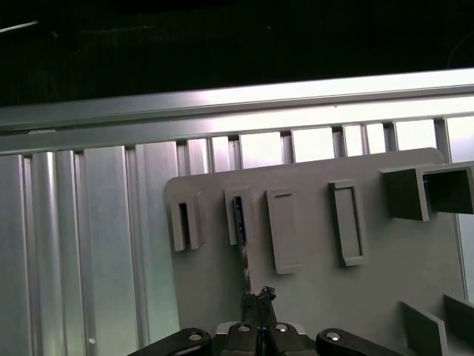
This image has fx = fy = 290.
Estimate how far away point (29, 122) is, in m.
0.221
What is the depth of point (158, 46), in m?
0.964
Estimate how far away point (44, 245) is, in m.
0.219
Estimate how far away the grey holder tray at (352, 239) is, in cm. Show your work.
Physical size ≈ 21.0 cm
Opposite edges: (172, 252), (459, 252)
Size in the image = 459 - 172 = 287 px
Distance from the camera = focal length * physical size / size in the image = 290 * 21.0 / 287 = 21.2 cm
